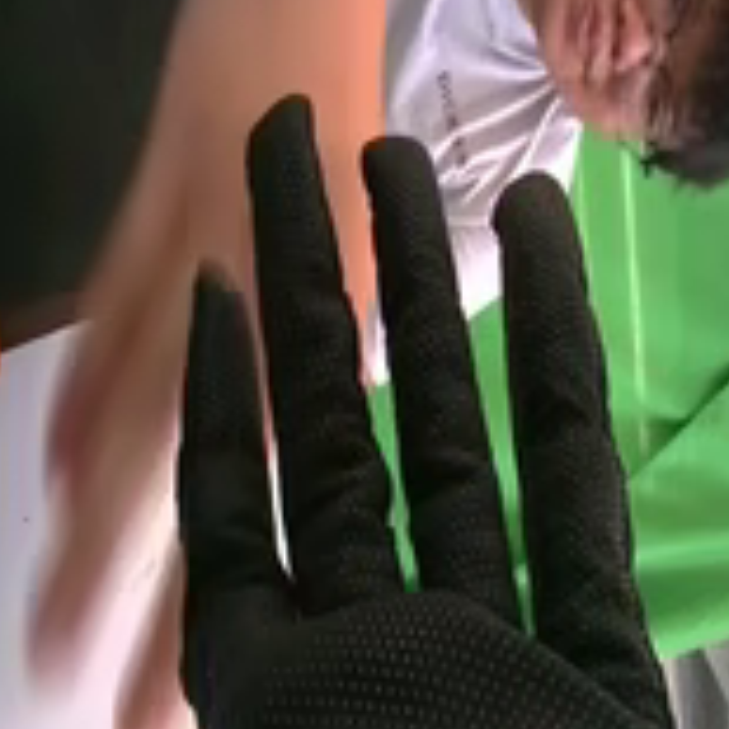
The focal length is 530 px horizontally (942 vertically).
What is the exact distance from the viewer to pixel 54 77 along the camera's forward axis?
8.53 inches

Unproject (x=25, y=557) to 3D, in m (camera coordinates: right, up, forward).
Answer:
(-0.111, -0.036, 0.186)

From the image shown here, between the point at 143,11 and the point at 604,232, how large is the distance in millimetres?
1312

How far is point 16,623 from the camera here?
7.13 inches

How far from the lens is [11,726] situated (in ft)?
0.58

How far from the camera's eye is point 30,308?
0.20 metres

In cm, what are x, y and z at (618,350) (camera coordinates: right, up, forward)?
(69.6, 2.2, 139.1)

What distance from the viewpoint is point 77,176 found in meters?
0.22

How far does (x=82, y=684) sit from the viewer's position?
203 millimetres

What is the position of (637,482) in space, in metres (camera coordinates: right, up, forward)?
(0.774, -0.188, 1.433)

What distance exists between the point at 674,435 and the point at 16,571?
1.57 metres

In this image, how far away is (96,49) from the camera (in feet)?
0.79

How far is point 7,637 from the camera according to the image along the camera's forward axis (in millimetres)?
178

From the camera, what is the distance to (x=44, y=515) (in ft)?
0.64

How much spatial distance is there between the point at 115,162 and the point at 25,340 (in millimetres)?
70
